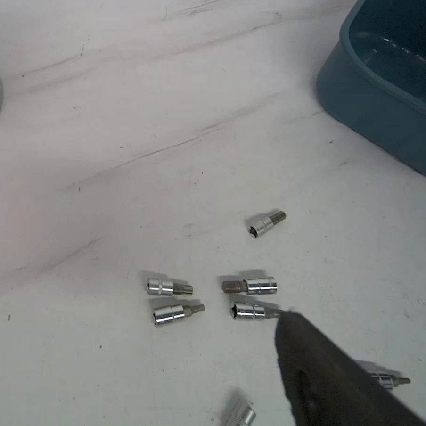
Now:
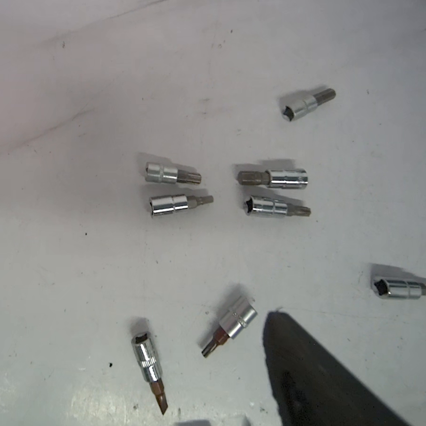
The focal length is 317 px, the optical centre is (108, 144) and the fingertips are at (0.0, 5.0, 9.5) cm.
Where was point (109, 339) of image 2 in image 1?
out of view
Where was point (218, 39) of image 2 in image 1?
[193, 179]
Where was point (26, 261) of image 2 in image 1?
[48, 377]
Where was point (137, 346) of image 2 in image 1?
out of view
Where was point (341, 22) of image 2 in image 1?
[281, 162]
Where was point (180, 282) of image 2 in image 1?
[185, 388]
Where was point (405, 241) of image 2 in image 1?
[369, 336]
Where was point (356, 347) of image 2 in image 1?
out of view
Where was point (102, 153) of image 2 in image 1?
[112, 273]
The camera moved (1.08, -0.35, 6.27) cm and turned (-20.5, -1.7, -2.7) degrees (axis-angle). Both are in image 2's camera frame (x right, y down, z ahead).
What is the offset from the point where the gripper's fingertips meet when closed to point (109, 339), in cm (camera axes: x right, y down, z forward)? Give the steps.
Match in image 1: out of view, so can't triangulate
Estimated depth ≈ 17.6 cm
Right of the camera ≈ 0.0 cm
Down from the camera ≈ 10.2 cm
Offset = (right, down, depth) - fingertips = (0.0, 10.2, 17.6) - (0.0, 5.0, 9.5) = (0.0, 5.2, 8.1) cm
Between the fingers? no
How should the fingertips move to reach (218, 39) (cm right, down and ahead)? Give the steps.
Match in image 1: (193, 179)
Lens distortion: small, but non-square pixels can throw off triangulation
Estimated depth ≈ 20.1 cm
Right of the camera ≈ 6.9 cm
Down from the camera ≈ -6.2 cm
Offset = (right, down, depth) - fingertips = (6.9, -6.2, 20.1) - (0.0, 5.0, 9.5) = (6.9, -11.2, 10.6) cm
Between the fingers? no
